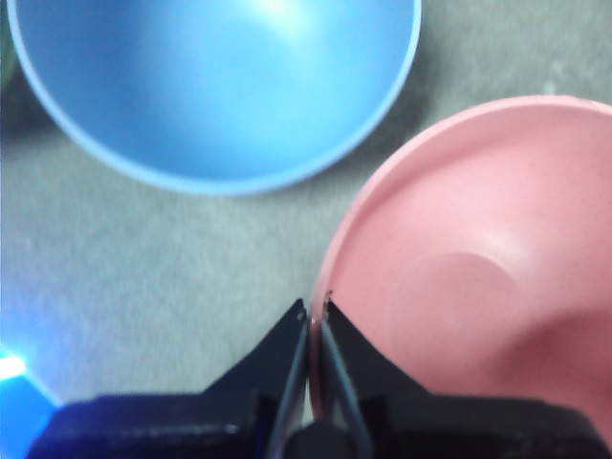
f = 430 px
[request] Give the pixel coordinates of a red bowl.
[reply] (478,277)
[request] Give the pixel coordinates of a blue bowl.
[reply] (211,86)
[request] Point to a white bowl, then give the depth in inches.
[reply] White bowl not visible
